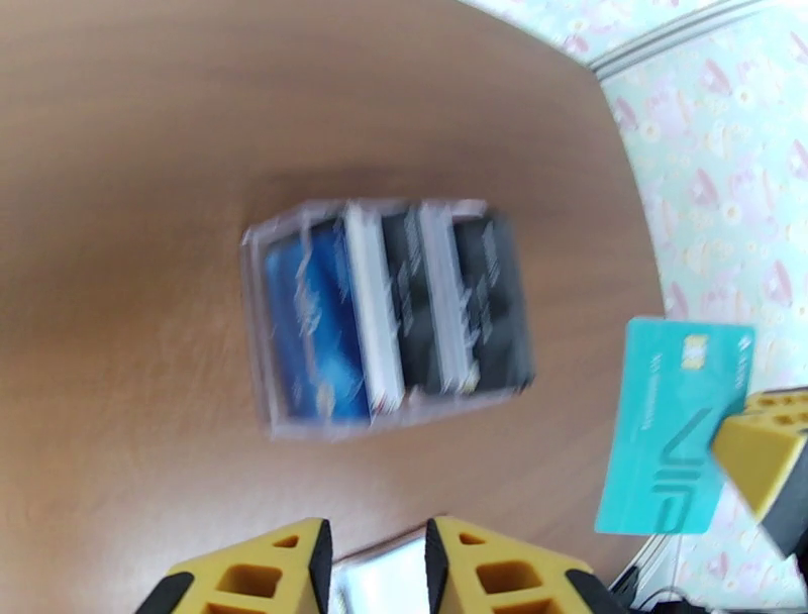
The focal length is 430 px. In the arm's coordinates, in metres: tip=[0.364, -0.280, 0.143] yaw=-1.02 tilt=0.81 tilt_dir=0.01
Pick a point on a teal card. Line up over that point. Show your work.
Teal card: at (672, 425)
Going straight down, the gripper lands at: (265, 456)
Gap right in the image ≈ 0.095 m
Gap up in the image ≈ 0.015 m
Image right, in the arm's axes = (cos(yaw), sin(yaw)) = (cos(-1.02), sin(-1.02)) = (0.523, -0.852)
Image up, in the arm's axes = (-sin(yaw), cos(yaw)) = (0.852, 0.523)
Move = gap right · image right + gap up · image up = 0.095 · (0.523, -0.852) + 0.015 · (0.852, 0.523) = (0.062, -0.073) m
Target = tip + move = (0.364, -0.280) + (0.062, -0.073) = (0.426, -0.353) m
Distance to move = √(0.062² + (-0.073)²) = 0.096 m
Lined up before moving (within 0.02 m)? 0.096 ≥ 0.02, so no
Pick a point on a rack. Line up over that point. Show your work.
Rack: at (389, 319)
Going straight down, the gripper lands at: (265, 456)
Gap right in the image ≈ 0.039 m
Gap up in the image ≈ 0.064 m
Image right, in the arm's axes = (cos(yaw), sin(yaw)) = (cos(-1.02), sin(-1.02)) = (0.523, -0.852)
Image up, in the arm's axes = (-sin(yaw), cos(yaw)) = (0.852, 0.523)
Move = gap right · image right + gap up · image up = 0.039 · (0.523, -0.852) + 0.064 · (0.852, 0.523) = (0.075, 0.000) m
Target = tip + move = (0.364, -0.280) + (0.075, 0.000) = (0.439, -0.280) m
Distance to move = √(0.075² + 0.000²) = 0.075 m
Lined up before moving (within 0.02 m)? 0.075 ≥ 0.02, so no
